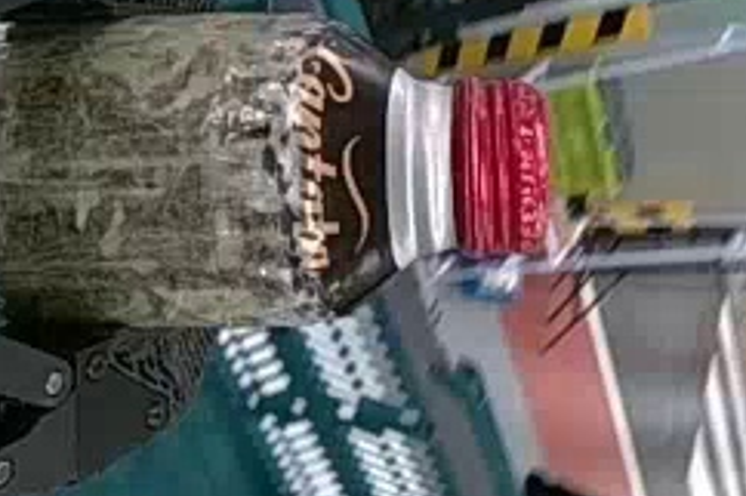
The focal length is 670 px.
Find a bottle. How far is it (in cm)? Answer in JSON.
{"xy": [186, 170], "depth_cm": 12.4}
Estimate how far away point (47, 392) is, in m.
0.117
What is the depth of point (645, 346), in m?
3.354
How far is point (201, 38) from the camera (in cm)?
13.5
